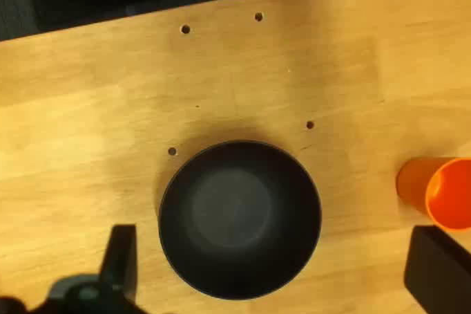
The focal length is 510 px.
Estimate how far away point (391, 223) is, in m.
0.608
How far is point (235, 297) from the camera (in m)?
0.543
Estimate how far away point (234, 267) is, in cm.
58.2
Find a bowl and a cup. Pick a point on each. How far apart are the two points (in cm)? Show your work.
Bowl: at (239, 220), depth ≈ 59.1 cm
Cup: at (455, 193), depth ≈ 58.2 cm
Offset in the image plane ≈ 24.8 cm
Depth offset = 59.1 - 58.2 = 0.9 cm
Total distance = √(offset in the image plane² + depth offset²) = √(24.8² + 0.9²) = 24.8 cm
